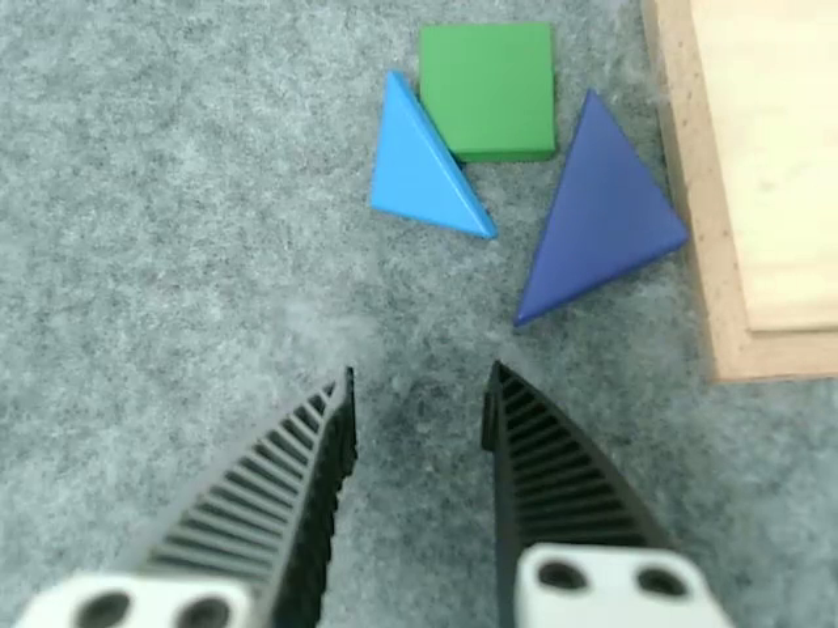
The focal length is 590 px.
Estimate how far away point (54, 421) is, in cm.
15.7
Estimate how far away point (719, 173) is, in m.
0.150
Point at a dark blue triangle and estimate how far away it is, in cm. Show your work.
Position in the image: (601, 217)
Opposite edges: (551, 206), (679, 248)
Span in the image = sqrt((679 - 551)^2 + (248 - 206)^2) = 135 px
Real span ≈ 3.3 cm
Distance = focal length * real span / span in the image = 590 * 3.3 / 135 = 14.4 cm
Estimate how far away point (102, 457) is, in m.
0.154
